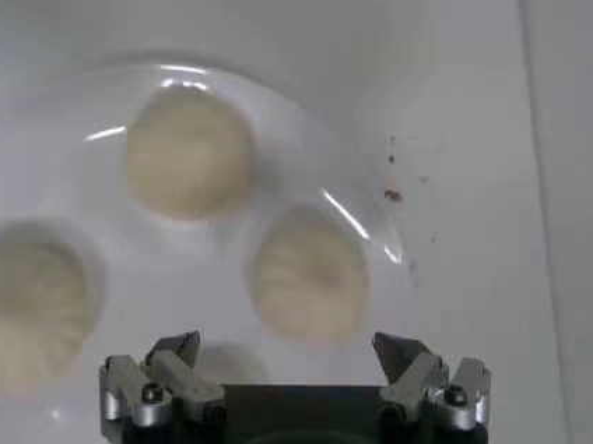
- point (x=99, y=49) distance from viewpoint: 30.8 centimeters
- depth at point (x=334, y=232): 33.4 centimeters
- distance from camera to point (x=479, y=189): 39.8 centimeters
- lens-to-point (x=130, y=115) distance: 29.3 centimeters
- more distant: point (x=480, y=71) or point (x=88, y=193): point (x=480, y=71)
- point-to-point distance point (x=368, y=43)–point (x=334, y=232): 16.3 centimeters
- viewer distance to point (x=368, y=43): 38.4 centimeters
